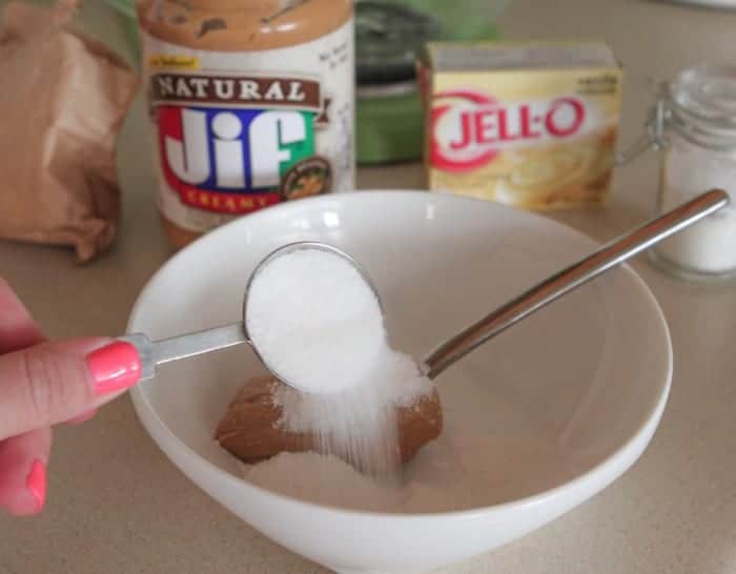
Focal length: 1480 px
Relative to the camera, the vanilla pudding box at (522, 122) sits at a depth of 25.3 in.
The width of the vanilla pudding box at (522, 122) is 3.3 in.
